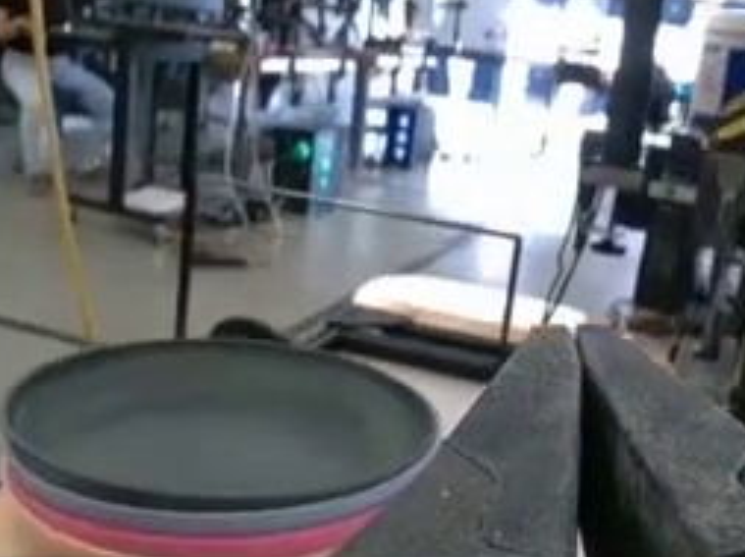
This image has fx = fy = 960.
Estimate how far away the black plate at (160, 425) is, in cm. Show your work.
Physical size ≈ 20.5 cm
Opposite edges: (4, 425), (437, 425)
Size in pixels = 437 - 4 = 433 px
Distance from the camera = focal length · physical size / size in pixels = 960 · 20.5 / 433 = 45.5 cm
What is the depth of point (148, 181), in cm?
434.4
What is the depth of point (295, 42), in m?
4.770
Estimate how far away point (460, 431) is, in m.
0.078
